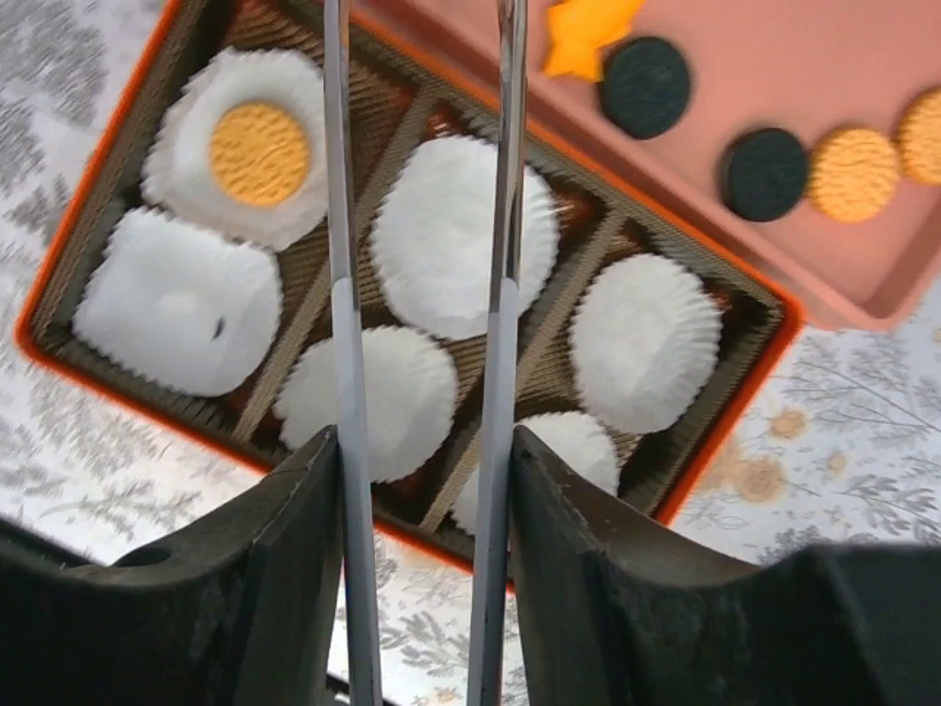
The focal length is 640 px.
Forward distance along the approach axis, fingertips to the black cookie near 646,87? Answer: To be level with the black cookie near 646,87, the gripper must still advance 21.3 cm.
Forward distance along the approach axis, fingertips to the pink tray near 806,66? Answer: To be level with the pink tray, the gripper must still advance 24.0 cm.
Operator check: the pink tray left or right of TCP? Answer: Measured against the claw, the pink tray lies right.
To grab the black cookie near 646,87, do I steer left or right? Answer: Measured against the claw, the black cookie near 646,87 lies right.
